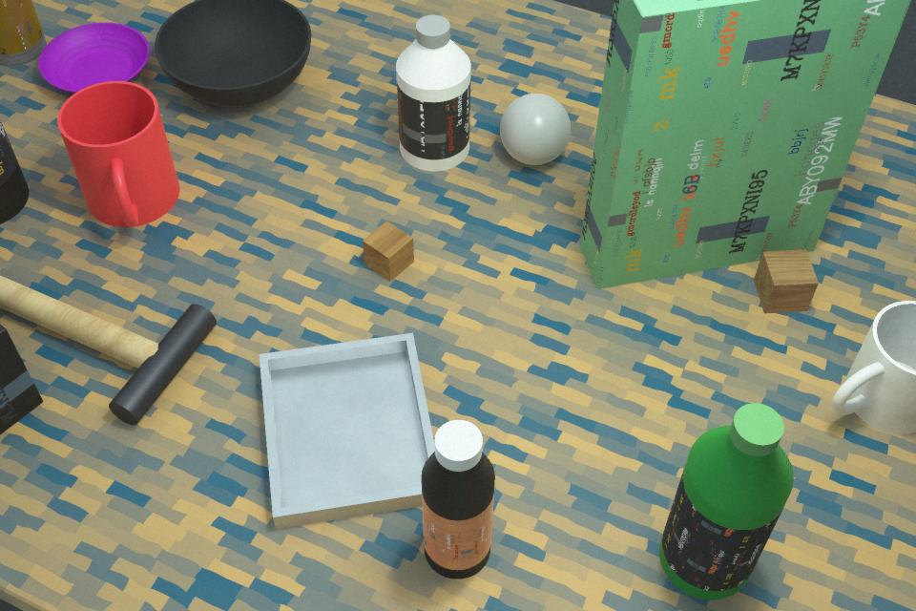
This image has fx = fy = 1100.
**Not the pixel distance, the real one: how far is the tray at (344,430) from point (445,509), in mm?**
176 millimeters.

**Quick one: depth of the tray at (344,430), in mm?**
866 millimeters.

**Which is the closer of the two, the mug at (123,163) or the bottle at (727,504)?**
The bottle.

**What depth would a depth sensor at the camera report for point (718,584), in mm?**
763 millimeters.

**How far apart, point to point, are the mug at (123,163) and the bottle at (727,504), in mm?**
579 millimeters.

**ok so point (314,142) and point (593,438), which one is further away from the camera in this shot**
Point (314,142).

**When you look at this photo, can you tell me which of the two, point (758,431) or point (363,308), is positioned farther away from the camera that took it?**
Point (363,308).

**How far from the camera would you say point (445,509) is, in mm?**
714 millimeters.

